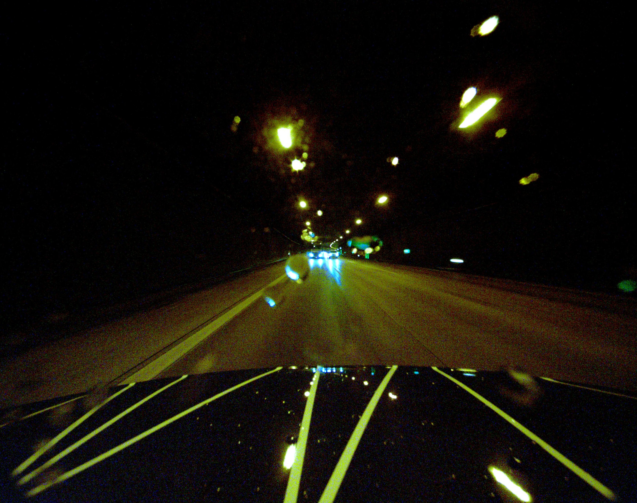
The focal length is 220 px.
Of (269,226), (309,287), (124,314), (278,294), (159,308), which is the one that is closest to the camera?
(124,314)

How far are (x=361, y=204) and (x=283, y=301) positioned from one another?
15.2 meters

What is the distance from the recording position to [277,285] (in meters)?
11.1

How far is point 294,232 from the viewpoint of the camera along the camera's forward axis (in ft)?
141

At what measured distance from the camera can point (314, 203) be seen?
2020cm

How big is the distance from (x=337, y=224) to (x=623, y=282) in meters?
27.2

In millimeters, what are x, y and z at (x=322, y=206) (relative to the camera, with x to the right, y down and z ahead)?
(209, -4445, 21092)

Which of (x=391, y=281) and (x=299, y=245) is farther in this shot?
(x=299, y=245)

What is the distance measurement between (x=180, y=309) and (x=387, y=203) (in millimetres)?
18015

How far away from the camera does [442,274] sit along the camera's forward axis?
1424 cm

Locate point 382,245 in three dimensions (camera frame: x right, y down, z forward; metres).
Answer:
(10.00, -1.30, 35.77)

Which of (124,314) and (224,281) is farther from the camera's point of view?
(224,281)

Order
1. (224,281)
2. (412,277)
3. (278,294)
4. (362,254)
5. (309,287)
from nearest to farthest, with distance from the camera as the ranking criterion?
1. (278,294)
2. (309,287)
3. (224,281)
4. (412,277)
5. (362,254)

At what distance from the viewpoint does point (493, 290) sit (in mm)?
8650

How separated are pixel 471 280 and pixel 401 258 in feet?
53.3

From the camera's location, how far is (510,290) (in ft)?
27.6

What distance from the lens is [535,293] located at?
25.8ft

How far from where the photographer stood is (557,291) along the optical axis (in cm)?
811

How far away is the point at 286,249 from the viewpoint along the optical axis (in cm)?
4055

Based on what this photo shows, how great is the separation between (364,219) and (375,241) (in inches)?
483

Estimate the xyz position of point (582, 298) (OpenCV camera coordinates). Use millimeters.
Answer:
(8082, 1376, 6895)

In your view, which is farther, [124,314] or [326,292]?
[326,292]

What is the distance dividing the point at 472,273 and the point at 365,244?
3567cm
